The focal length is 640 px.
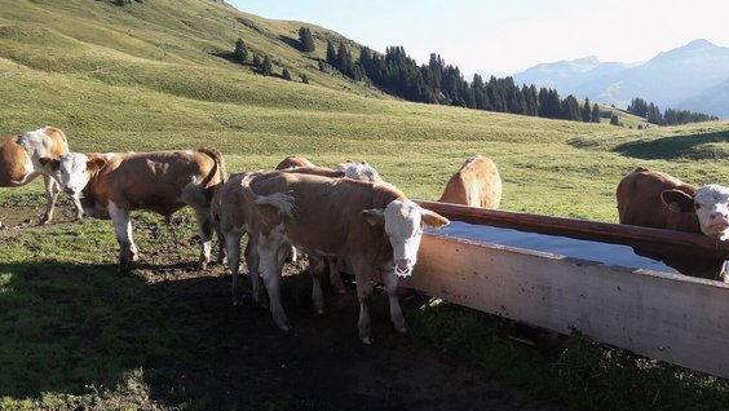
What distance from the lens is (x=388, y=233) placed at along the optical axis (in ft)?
27.5

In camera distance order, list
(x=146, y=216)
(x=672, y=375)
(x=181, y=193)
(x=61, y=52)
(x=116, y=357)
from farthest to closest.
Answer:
(x=61, y=52), (x=146, y=216), (x=181, y=193), (x=116, y=357), (x=672, y=375)

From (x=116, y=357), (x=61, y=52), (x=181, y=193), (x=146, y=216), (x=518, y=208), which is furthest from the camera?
(x=61, y=52)

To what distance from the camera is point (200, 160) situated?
12.9 m

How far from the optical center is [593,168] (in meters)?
33.2

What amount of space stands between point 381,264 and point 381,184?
1243 mm

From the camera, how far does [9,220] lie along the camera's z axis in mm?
16798

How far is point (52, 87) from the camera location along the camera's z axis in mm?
49894

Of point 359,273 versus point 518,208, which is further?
point 518,208

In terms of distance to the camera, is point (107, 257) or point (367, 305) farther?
point (107, 257)

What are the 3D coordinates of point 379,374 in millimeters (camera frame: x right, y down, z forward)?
(189, 2144, 8137)

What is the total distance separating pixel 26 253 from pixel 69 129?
2951cm

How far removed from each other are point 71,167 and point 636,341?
1106cm

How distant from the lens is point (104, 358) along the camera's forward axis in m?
8.32

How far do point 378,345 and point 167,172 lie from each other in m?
6.21

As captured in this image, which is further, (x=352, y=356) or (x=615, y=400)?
(x=352, y=356)

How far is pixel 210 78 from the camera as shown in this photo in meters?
65.6

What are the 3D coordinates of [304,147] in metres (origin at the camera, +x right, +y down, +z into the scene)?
(-3.88, -3.72, 41.32)

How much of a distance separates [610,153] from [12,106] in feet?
133

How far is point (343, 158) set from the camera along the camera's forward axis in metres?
36.0

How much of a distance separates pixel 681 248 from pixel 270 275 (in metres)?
5.95

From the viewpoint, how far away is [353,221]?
357 inches

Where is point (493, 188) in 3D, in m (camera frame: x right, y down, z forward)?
(3.12, -0.42, 15.47)
